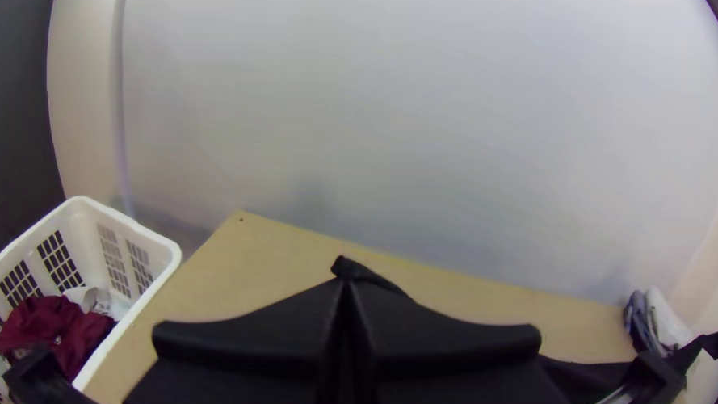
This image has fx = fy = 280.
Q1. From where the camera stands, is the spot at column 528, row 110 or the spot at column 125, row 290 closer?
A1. The spot at column 528, row 110

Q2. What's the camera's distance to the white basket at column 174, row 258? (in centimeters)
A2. 36.1 centimetres

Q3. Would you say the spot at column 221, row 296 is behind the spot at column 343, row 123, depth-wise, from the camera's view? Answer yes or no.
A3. No

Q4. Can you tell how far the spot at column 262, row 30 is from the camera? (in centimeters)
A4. 38.8 centimetres

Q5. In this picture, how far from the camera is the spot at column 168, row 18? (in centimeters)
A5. 37.4 centimetres

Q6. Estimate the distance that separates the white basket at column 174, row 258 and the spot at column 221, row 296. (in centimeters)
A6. 12.1 centimetres

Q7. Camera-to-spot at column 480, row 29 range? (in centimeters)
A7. 34.8 centimetres

